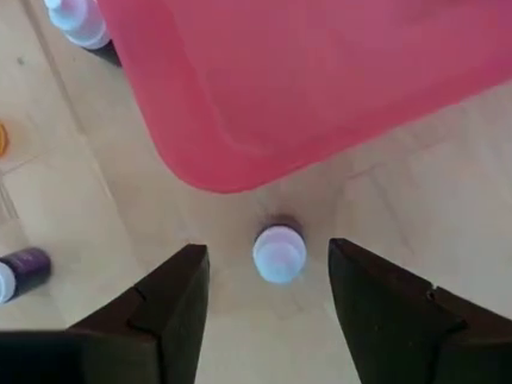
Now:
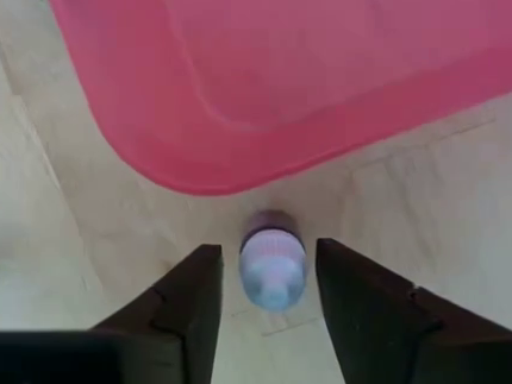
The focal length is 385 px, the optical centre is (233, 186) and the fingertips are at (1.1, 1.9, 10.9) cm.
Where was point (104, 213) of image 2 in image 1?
[148, 223]
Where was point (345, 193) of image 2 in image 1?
[339, 198]
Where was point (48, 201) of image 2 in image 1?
[105, 215]
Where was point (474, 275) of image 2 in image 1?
[447, 260]
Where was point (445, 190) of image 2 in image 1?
[419, 193]
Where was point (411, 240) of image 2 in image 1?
[394, 234]
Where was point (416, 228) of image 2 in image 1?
[397, 224]
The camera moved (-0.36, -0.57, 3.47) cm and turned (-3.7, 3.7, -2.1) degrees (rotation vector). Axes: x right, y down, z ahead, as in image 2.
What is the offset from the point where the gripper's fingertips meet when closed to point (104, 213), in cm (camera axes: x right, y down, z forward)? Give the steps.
Match in image 1: (148, 223)
Lens distortion: small
Without the rotation = (148, 223) rotated by (3.7, -3.7, 2.1) degrees = (121, 195)
Disparity in y = 195 − 213 = -18 px
Pixels from centre = 195 − 186 = 9 px
Depth = (focal length × move down − pixels from centre × move ahead) / disparity = (385 × (-0.57) − 9 × 3.47) / (-18) = (-219.45 − 31.23) / (-18) = -250.68 / (-18) = 13.9 cm
Right of the camera = (x − centre x) × depth / focal length = (104 − 233) × 13.9 / 385 = -4.7 cm
Down from the camera = (y − centre y) × depth / focal length = (213 − 186) × 13.9 / 385 = 1.0 cm
Offset = (right, down, depth) − fingertips = (-4.7, 1.0, 13.9) − (1.1, 1.9, 10.9) = (-5.8, -0.9, 3.0) cm
Is that point where the fingertips would close? no
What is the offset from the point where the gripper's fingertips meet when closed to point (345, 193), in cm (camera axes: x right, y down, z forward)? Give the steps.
Match in image 1: (339, 198)
Lens distortion: small
Without the rotation = (339, 198) rotated by (3.7, -3.7, 2.1) degrees = (313, 176)
Disparity in x = 313 − 345 = -32 px
Pixels from centre = 313 − 233 = 80 px
Depth = (focal length × move right − pixels from centre × move ahead) / disparity = (385 × (-0.36) − 80 × 3.47) / (-32) = (-138.6 − 277.6) / (-32) = -416.2 / (-32) = 13.0 cm
Right of the camera = (x − centre x) × depth / focal length = (345 − 233) × 13.0 / 385 = 3.8 cm
Down from the camera = (y − centre y) × depth / focal length = (193 − 186) × 13.0 / 385 = 0.2 cm
Offset = (right, down, depth) − fingertips = (3.8, 0.2, 13.0) − (1.1, 1.9, 10.9) = (2.7, -1.7, 2.1) cm
Is that point where the fingertips would close? no
